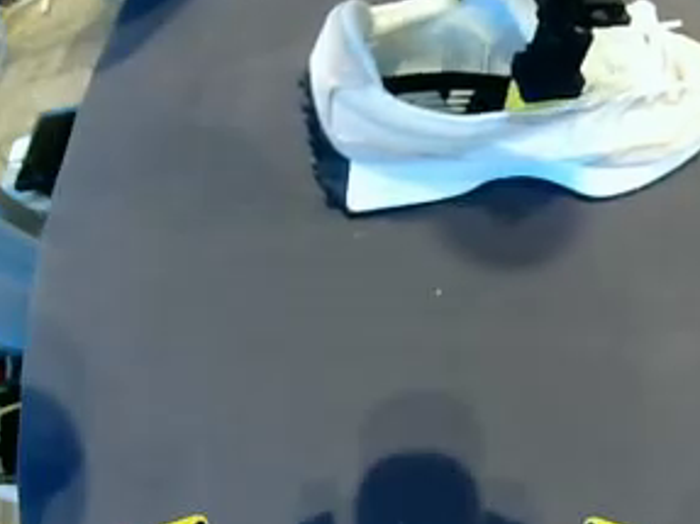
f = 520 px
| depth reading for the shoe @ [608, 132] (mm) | 257 |
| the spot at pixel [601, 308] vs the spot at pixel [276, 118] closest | spot at pixel [601, 308] |
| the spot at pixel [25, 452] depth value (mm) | 307 |
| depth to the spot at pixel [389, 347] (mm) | 293 |
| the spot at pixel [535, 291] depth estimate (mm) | 290 |
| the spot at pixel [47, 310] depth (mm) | 341 |
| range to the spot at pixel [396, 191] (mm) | 315 |
